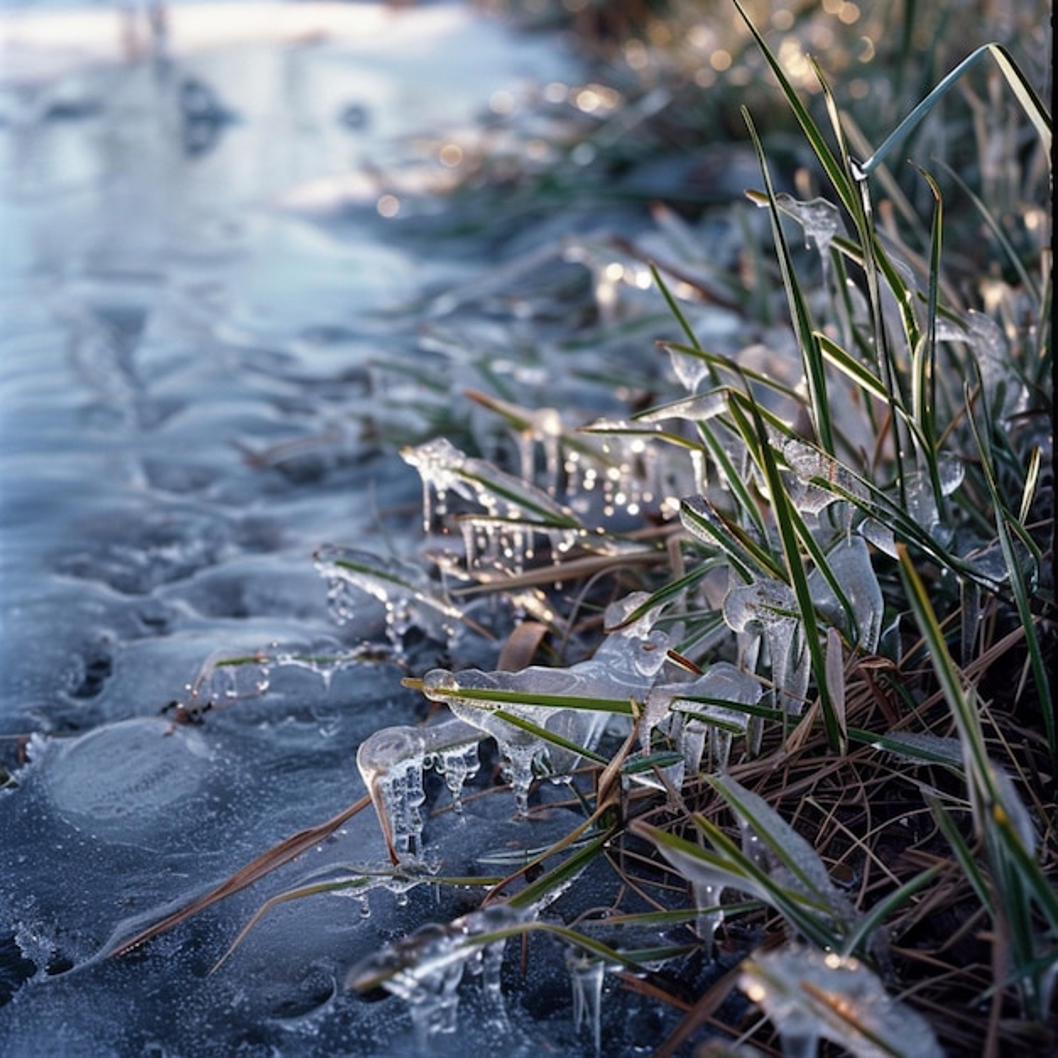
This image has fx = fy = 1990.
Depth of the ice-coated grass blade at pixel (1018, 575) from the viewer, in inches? ~20.2 in
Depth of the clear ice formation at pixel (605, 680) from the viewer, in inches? ~21.5 in
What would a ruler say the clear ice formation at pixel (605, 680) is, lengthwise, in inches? ~3.4 in
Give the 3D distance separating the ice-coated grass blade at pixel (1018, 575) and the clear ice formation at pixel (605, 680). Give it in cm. ~11.4 cm
